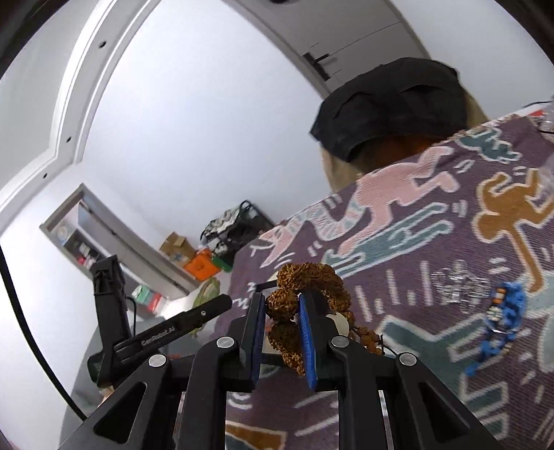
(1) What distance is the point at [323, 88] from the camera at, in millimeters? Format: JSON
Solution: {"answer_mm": 1323}
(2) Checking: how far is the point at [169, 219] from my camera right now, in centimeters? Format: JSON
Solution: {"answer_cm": 233.6}
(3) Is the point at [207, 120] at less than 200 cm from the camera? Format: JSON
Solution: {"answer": true}
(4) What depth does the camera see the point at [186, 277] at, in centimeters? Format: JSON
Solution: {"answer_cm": 272.1}
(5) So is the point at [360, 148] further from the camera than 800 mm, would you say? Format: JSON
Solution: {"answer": false}
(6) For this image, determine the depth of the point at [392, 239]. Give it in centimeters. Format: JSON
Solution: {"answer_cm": 30.1}
